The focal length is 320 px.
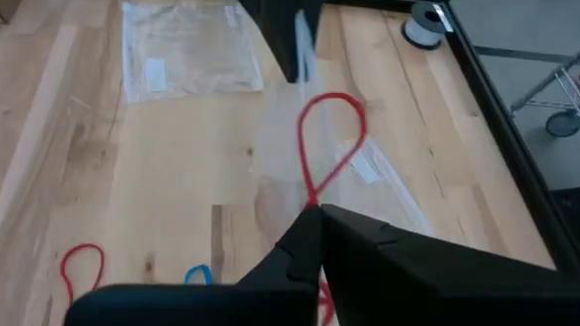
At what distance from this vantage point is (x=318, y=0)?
0.142 metres

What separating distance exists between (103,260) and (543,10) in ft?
9.445

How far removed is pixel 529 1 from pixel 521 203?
100.20 inches

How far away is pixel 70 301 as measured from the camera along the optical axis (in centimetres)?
24.1

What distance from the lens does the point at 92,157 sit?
0.300 meters

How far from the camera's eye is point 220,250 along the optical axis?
11.11 inches

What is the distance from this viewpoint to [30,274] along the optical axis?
245 mm

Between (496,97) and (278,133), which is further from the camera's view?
(496,97)

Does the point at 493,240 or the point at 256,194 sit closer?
the point at 256,194

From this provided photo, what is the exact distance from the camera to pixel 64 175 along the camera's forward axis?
288 mm

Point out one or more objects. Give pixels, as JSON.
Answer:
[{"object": "red band", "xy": [330, 139]}]

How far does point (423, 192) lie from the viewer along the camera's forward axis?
0.355 metres

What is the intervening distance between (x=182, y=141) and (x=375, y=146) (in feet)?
0.701

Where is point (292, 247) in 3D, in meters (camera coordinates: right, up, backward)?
(0.001, -0.019, -0.073)

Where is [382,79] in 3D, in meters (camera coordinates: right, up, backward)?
(0.125, 0.112, -0.431)

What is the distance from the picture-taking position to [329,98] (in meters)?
0.396

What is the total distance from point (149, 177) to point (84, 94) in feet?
0.403

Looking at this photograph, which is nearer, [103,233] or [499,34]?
[103,233]
